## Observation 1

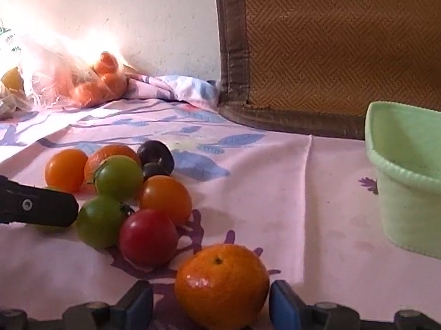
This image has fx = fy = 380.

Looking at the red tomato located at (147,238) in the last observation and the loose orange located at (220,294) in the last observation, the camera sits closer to the loose orange.
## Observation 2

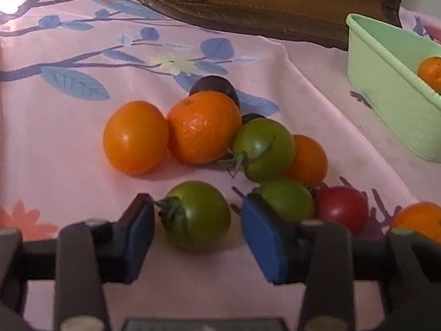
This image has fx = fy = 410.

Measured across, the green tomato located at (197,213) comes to 1.0 inches.
